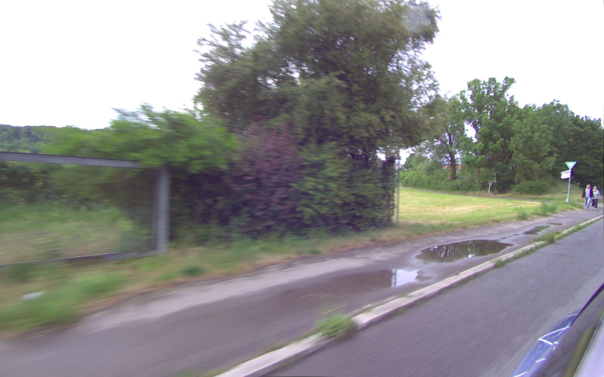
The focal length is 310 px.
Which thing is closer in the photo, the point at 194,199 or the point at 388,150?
the point at 194,199

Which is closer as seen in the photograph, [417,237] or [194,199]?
[194,199]

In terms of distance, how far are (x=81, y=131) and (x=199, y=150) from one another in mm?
2430

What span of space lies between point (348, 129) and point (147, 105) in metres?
4.67

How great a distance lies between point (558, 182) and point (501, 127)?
920 centimetres

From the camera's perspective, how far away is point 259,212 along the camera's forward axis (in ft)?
20.9

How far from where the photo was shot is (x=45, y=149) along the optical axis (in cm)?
519

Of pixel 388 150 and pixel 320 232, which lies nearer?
pixel 320 232

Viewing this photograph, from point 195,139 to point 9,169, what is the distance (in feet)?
8.90

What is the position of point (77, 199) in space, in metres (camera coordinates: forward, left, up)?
(4.99, 3.52, -0.23)

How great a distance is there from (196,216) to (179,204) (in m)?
0.69

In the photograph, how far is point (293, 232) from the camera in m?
7.38

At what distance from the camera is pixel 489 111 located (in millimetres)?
45672

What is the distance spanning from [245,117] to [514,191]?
40.0 m

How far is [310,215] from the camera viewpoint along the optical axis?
7.80m

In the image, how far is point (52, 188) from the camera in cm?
470

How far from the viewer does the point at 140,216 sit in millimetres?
6414

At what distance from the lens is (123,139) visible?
555 centimetres

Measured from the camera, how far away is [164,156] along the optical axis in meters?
5.74

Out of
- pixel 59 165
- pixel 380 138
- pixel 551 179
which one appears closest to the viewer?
pixel 59 165

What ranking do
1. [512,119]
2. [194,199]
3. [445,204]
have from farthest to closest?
[512,119]
[445,204]
[194,199]

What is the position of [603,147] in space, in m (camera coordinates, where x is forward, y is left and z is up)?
(38.86, -38.03, 4.51)

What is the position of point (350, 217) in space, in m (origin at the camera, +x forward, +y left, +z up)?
(8.71, -1.47, -0.87)
